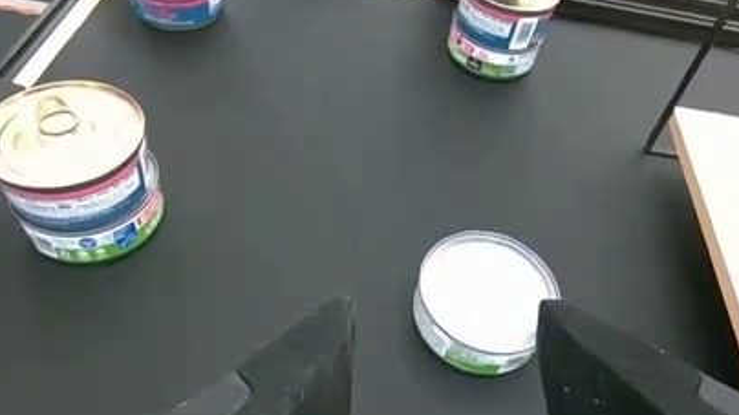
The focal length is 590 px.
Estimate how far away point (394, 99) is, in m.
0.501
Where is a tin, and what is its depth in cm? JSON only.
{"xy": [487, 278], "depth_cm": 35.8}
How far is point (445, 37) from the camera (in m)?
0.572
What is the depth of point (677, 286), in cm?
41.8
